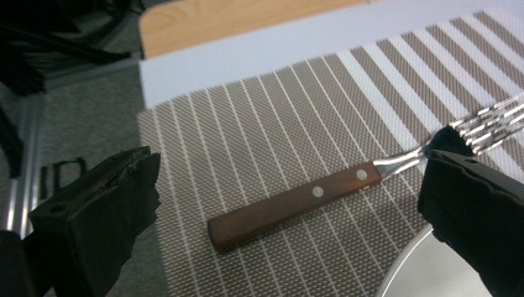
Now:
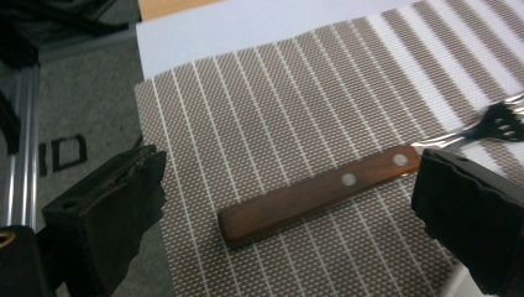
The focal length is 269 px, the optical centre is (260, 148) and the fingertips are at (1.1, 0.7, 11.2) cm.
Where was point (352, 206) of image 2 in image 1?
[322, 215]
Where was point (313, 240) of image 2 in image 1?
[288, 245]
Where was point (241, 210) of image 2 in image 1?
[227, 219]
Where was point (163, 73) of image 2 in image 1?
[162, 103]
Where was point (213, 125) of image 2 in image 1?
[204, 147]
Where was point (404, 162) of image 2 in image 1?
[365, 177]
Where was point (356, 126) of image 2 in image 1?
[327, 147]
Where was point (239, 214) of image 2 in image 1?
[225, 222]
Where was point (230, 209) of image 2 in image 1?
[217, 218]
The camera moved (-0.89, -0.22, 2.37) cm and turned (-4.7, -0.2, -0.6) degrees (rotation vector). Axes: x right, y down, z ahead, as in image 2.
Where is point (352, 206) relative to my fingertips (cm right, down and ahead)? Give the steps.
Same point in image 1: (322, 215)
Lens distortion: small
Without the rotation = (322, 215) rotated by (4.7, 0.2, 0.6) degrees = (321, 193)
Disparity in x = 321 - 352 = -31 px
Pixels from centre = 321 - 260 = 61 px
Depth = (focal length * move right - pixels from centre * move ahead) / disparity = (269 * (-0.89) - 61 * 2.37) / (-31) = (-239.41 - 144.57) / (-31) = -383.98 / (-31) = 12.4 cm
Right of the camera = (x - centre x) * depth / focal length = (352 - 260) * 12.4 / 269 = 4.2 cm
Down from the camera = (y - centre y) * depth / focal length = (206 - 148) * 12.4 / 269 = 2.7 cm
Offset = (right, down, depth) - fingertips = (4.2, 2.7, 12.4) - (1.1, 0.7, 11.2) = (3.1, 2.0, 1.2) cm
Between the fingers? no
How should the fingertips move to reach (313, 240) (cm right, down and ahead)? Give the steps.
Same point in image 1: (288, 245)
Lens distortion: small
Without the rotation = (288, 245) rotated by (4.7, 0.2, 0.6) degrees = (287, 221)
Disparity in x = 287 - 313 = -26 px
Pixels from centre = 287 - 260 = 27 px
Depth = (focal length * move right - pixels from centre * move ahead) / disparity = (269 * (-0.89) - 27 * 2.37) / (-26) = (-239.41 - 63.99) / (-26) = -303.4 / (-26) = 11.7 cm
Right of the camera = (x - centre x) * depth / focal length = (313 - 260) * 11.7 / 269 = 2.3 cm
Down from the camera = (y - centre y) * depth / focal length = (240 - 148) * 11.7 / 269 = 4.0 cm
Offset = (right, down, depth) - fingertips = (2.3, 4.0, 11.7) - (1.1, 0.7, 11.2) = (1.2, 3.3, 0.5) cm
Between the fingers? no
